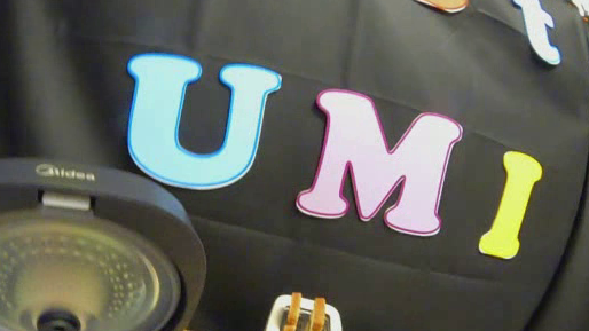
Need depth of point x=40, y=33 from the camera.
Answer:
approx. 0.672 m
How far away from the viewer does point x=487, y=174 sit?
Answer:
approx. 0.816 m
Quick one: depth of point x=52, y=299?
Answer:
approx. 0.232 m
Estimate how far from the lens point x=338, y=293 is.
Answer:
approx. 0.781 m
